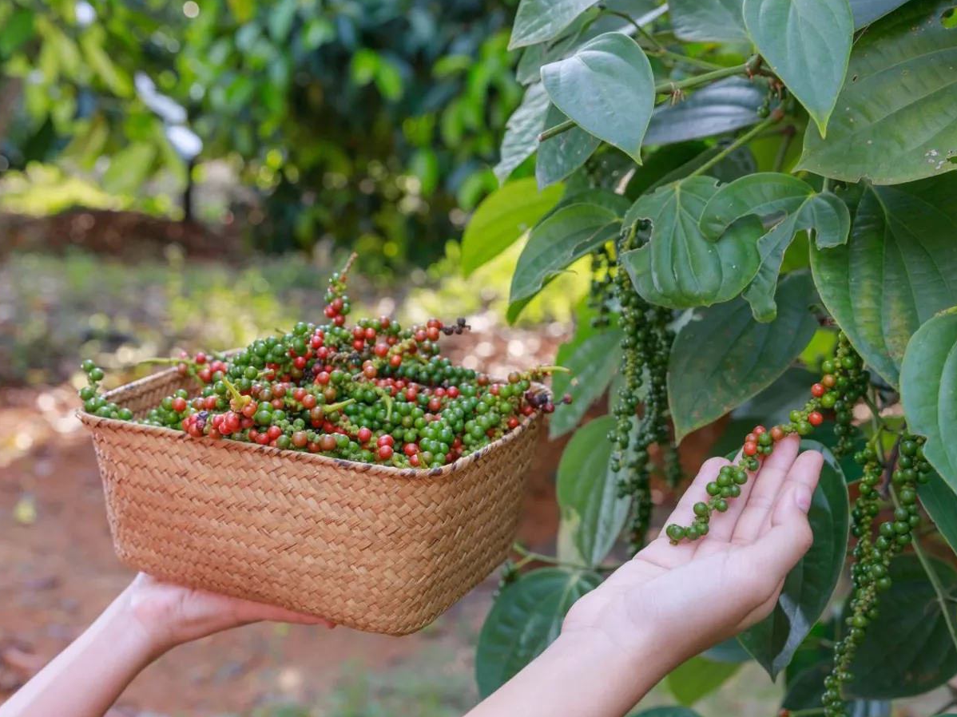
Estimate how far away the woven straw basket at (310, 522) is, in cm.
72.5
